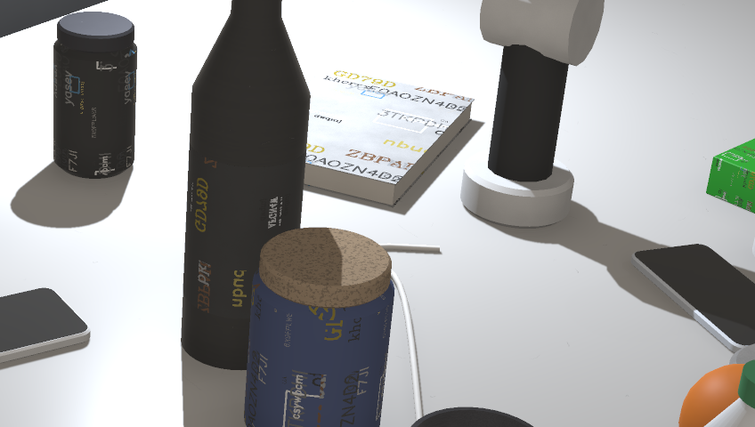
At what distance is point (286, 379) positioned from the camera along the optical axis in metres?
0.935

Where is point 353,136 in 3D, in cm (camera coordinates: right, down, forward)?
(-2.1, -6.7, 136.8)

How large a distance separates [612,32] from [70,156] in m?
0.718

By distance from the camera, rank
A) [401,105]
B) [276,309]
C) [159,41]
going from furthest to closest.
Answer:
[159,41] → [401,105] → [276,309]

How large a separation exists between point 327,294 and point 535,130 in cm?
40.3

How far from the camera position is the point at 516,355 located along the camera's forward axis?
1.100 meters

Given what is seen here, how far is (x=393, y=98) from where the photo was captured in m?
1.458

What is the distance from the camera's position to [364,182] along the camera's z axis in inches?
51.15

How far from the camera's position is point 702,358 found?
1121 millimetres

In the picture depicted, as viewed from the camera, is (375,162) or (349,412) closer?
(349,412)

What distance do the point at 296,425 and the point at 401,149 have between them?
452 mm

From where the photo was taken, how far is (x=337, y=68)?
1.513m

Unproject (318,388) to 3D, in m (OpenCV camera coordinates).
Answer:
(-0.035, 0.104, 0.933)

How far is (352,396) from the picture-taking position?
943 millimetres

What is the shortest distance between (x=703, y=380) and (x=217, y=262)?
0.317m

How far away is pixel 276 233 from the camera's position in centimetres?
101.2

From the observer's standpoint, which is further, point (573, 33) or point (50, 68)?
point (50, 68)
